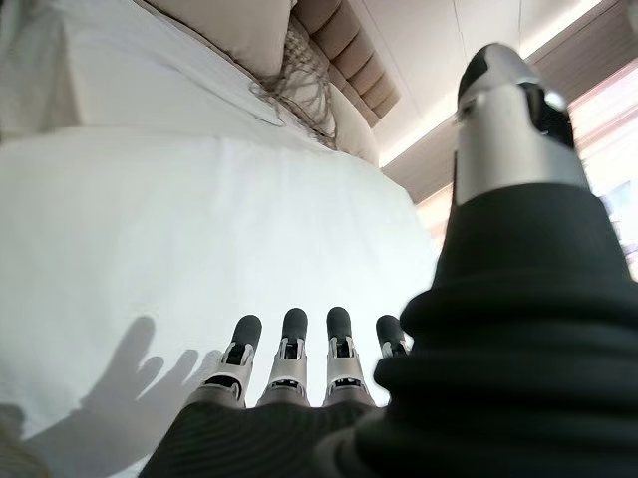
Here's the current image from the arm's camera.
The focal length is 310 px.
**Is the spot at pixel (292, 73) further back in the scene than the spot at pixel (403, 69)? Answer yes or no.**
no

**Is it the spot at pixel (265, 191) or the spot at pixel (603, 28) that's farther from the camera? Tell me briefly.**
The spot at pixel (603, 28) is the more distant one.

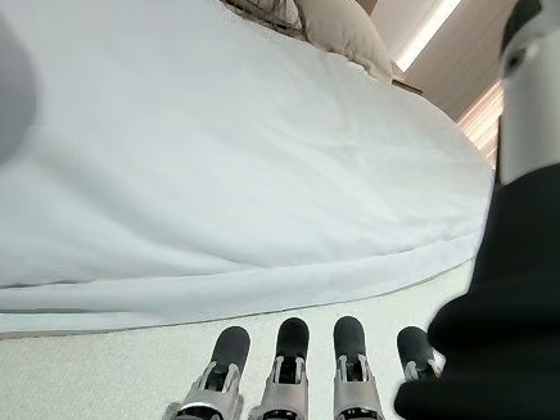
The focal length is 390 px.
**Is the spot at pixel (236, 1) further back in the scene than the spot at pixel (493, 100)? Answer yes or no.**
no

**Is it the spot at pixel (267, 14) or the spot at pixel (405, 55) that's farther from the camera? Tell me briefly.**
The spot at pixel (405, 55) is the more distant one.

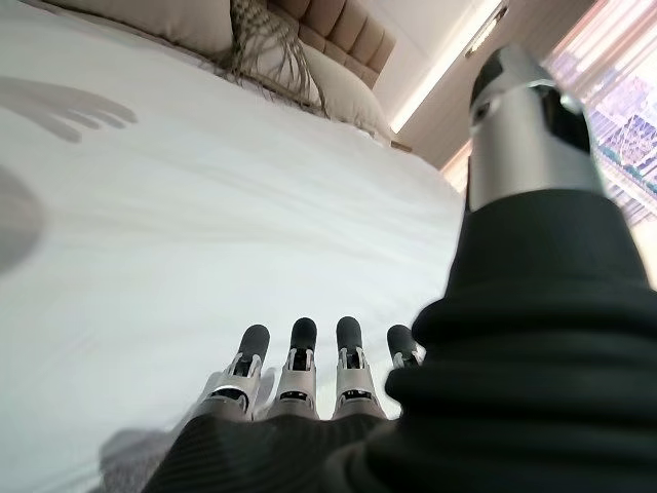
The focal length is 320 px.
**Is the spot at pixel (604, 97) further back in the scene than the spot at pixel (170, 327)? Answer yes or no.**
yes

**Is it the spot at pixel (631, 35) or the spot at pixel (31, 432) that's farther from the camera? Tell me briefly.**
The spot at pixel (631, 35) is the more distant one.

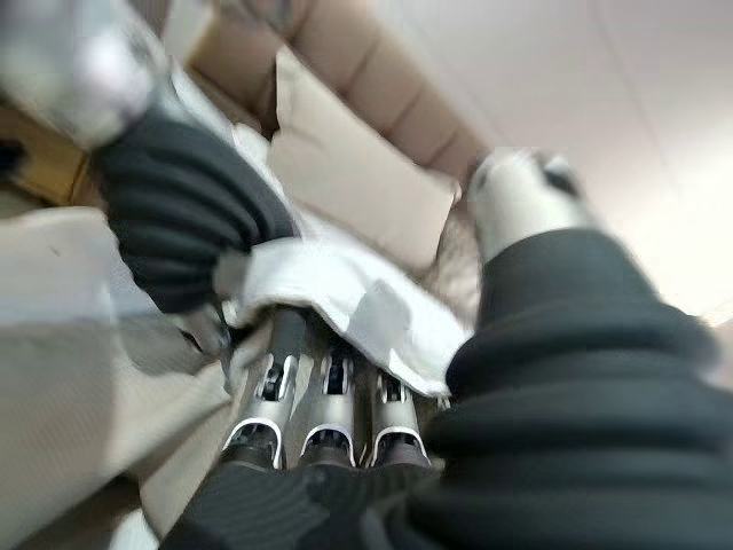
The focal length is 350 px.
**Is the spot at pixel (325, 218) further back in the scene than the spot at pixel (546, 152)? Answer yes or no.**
no

